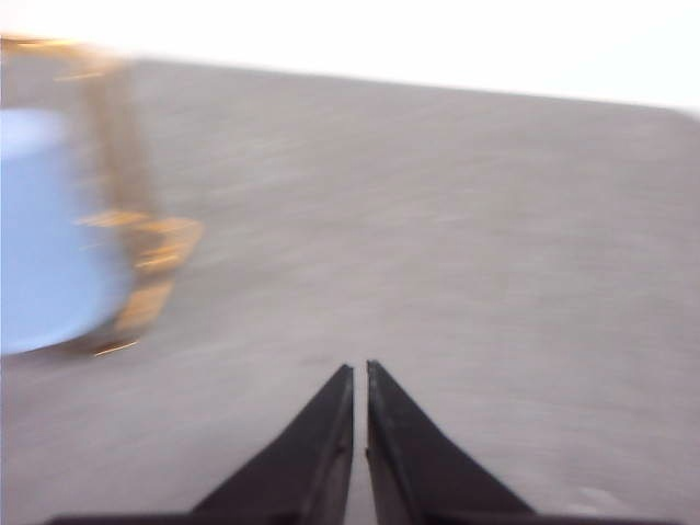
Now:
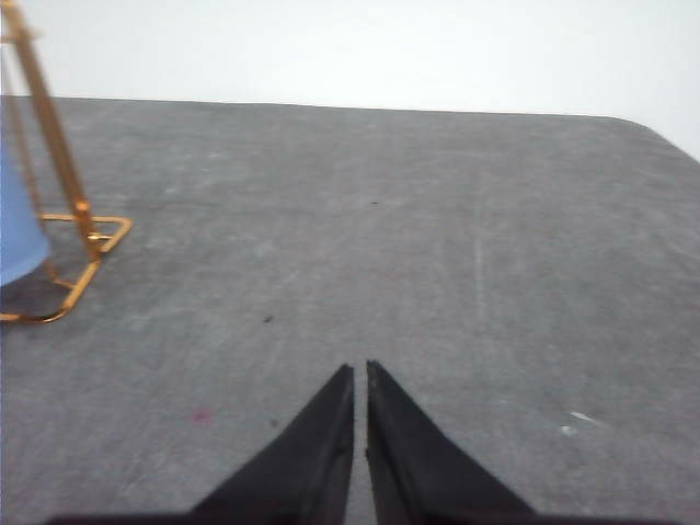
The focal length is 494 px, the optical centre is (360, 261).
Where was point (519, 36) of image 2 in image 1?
[597, 22]
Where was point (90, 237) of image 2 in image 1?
[165, 257]
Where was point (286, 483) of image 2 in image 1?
on the gripper
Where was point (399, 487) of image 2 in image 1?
on the gripper
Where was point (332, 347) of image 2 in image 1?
hidden
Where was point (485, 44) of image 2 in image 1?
[559, 28]
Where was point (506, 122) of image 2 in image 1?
[570, 111]
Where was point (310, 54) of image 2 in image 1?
[371, 28]
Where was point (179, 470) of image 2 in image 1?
out of view
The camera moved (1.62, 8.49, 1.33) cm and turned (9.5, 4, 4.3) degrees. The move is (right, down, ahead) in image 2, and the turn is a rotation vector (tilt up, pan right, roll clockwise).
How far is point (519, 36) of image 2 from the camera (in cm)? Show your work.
Same point in image 1: (597, 22)
Lens distortion: small
Without the rotation = (597, 22) rotated by (-9.5, -4, -4.3) degrees = (529, 107)
Shift in y = 107 - 36 = 71 px
Pixels from centre = 107 - 261 = -154 px
Depth = (focal length × move down - pixels from centre × move ahead) / shift = (494 × 8.49 - (-154) × 1.33) / 71 = (4194.06 - (-204.82)) / 71 = 4398.88 / 71 = 62.0 cm
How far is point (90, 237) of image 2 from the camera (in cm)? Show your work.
Same point in image 1: (165, 257)
Lens distortion: small
Without the rotation = (165, 257) rotated by (-9.5, -4, -4.3) degrees = (124, 357)
Shift in y = 357 - 237 = 120 px
Pixels from centre = 357 - 261 = 96 px
Depth = (focal length × move down - pixels from centre × move ahead) / shift = (494 × 8.49 - 96 × 1.33) / 120 = (4194.06 - 127.68) / 120 = 4066.38 / 120 = 33.9 cm
